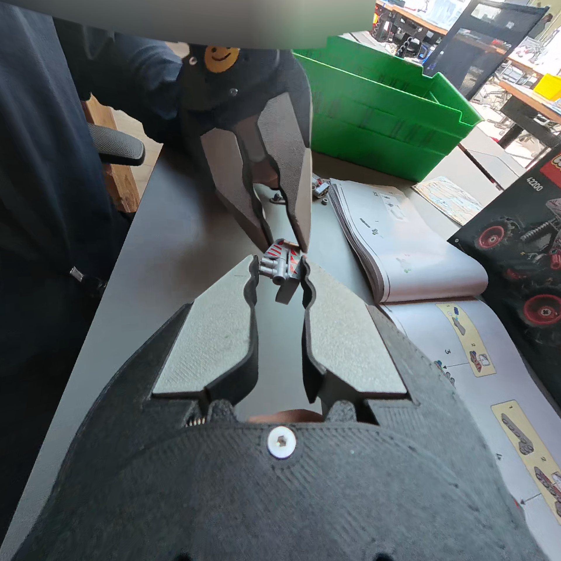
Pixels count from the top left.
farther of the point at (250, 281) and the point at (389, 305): the point at (389, 305)
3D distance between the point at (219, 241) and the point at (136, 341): 109 mm
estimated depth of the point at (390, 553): 37 mm
